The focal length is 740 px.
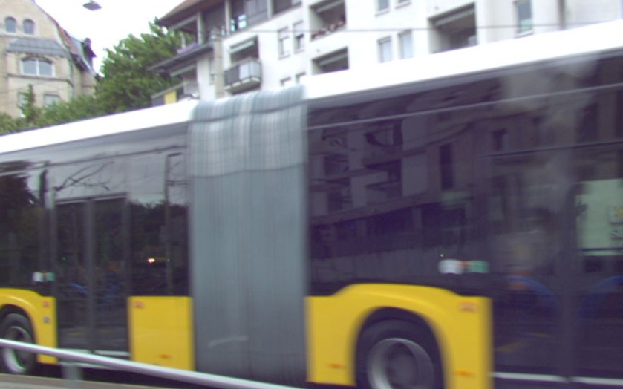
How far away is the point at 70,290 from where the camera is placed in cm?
1004

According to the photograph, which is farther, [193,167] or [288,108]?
[193,167]

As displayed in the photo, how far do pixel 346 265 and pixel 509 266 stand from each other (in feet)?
5.49

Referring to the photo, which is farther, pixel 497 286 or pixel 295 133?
pixel 295 133

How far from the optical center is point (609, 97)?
5516mm

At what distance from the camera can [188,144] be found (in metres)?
8.38

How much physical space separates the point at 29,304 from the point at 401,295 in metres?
5.60

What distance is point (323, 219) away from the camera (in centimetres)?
723

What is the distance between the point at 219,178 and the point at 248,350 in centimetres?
181

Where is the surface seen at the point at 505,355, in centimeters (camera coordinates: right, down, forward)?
(163, 132, 603)

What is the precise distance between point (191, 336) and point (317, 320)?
1.73 meters

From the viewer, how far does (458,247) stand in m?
6.37

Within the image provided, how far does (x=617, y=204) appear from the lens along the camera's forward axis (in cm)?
557

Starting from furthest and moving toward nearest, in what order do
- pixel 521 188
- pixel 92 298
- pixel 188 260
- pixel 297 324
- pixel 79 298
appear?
pixel 79 298, pixel 92 298, pixel 188 260, pixel 297 324, pixel 521 188

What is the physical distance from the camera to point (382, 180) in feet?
31.3

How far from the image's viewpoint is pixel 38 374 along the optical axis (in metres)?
9.30

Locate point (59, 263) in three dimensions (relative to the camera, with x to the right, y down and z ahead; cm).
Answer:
(-318, 88, 981)

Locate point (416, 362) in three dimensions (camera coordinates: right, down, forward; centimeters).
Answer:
(96, 149, 661)

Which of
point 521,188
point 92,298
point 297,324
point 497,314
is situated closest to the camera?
point 497,314

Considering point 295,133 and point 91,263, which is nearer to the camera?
point 295,133

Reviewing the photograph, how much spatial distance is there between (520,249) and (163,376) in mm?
5171

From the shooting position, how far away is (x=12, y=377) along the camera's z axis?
30.2 ft

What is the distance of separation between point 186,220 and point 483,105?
3.70 m
